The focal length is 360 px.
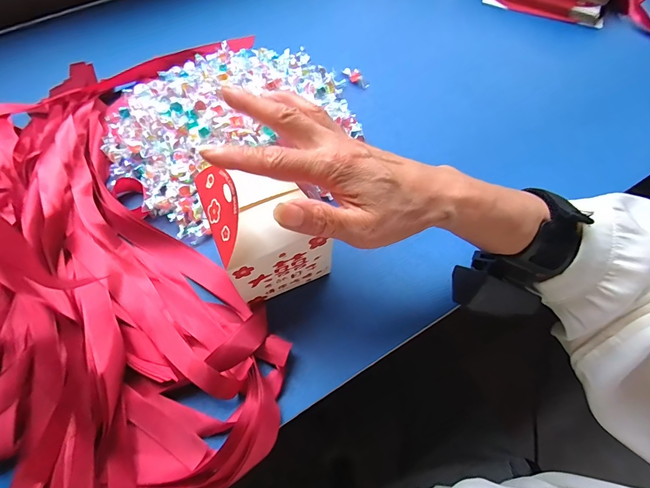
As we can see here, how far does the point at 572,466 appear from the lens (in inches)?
22.44

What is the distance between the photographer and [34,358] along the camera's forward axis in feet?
0.89

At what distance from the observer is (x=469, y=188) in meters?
0.22

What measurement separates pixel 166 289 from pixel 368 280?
17.9 centimetres

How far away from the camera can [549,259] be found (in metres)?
0.25

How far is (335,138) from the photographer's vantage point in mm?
229

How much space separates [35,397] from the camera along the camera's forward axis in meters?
0.26

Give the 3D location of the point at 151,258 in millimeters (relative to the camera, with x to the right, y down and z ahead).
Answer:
(-162, 13, 331)

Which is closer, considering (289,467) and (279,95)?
(279,95)

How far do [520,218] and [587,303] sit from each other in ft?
0.31

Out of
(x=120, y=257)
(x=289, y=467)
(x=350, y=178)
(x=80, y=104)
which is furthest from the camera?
(x=289, y=467)

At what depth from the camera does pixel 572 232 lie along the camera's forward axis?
242 millimetres

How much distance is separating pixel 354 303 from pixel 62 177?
29.9 centimetres

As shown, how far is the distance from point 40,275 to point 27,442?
145 millimetres

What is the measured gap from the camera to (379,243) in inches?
8.29

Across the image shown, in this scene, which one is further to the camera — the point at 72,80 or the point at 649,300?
the point at 72,80

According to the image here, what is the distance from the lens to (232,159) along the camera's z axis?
0.20 metres

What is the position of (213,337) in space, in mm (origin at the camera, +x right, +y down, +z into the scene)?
(-91, 77, 292)

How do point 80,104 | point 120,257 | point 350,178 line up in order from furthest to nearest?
point 80,104 → point 120,257 → point 350,178

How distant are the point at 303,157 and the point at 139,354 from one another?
0.677 feet

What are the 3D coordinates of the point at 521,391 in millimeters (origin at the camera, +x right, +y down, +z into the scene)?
(335, 252, 606)

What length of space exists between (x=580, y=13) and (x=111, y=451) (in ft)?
2.37

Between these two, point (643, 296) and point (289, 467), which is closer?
point (643, 296)
